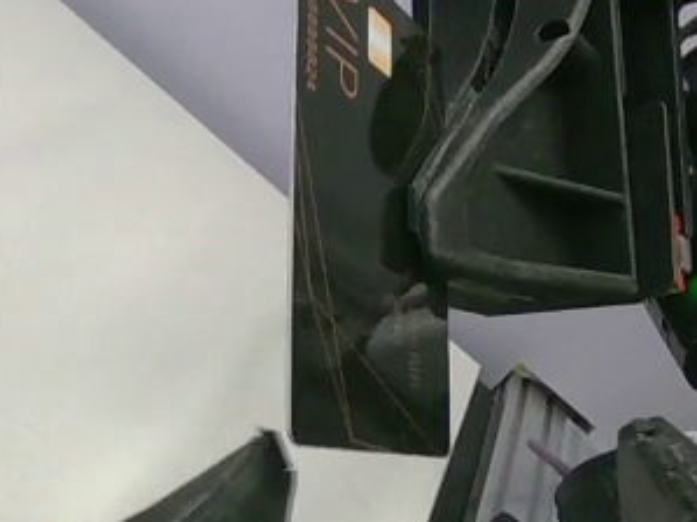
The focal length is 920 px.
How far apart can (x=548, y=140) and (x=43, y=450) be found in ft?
0.990

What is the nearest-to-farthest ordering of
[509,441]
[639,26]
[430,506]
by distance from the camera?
[639,26] < [430,506] < [509,441]

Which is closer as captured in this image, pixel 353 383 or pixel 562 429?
pixel 353 383

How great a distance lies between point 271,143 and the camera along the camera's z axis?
786mm

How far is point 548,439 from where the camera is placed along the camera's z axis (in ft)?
2.445

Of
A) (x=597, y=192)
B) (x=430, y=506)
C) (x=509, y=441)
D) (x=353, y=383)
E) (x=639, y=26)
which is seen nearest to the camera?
(x=353, y=383)

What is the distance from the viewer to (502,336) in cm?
78.9

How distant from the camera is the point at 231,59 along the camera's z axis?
0.773 metres

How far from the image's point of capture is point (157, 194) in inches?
25.58

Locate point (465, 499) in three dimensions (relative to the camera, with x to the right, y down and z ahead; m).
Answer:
(0.079, 0.162, 0.606)

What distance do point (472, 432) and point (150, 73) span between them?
39.6 centimetres

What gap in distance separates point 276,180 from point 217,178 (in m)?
0.083

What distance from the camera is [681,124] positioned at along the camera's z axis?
0.779 ft

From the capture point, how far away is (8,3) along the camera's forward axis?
2.340 ft

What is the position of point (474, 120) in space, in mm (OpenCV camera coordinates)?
(27, -30, 194)

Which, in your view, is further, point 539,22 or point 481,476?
point 481,476

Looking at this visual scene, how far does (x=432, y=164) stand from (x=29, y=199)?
429mm

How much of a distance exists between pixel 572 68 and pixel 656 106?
0.079 feet

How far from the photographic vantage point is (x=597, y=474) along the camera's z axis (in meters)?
0.475

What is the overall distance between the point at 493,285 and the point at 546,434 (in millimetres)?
598

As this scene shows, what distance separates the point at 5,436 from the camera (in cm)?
42.5

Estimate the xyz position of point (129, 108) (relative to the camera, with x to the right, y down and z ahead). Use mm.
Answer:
(-158, -111, 714)

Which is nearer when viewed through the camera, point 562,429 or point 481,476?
point 481,476
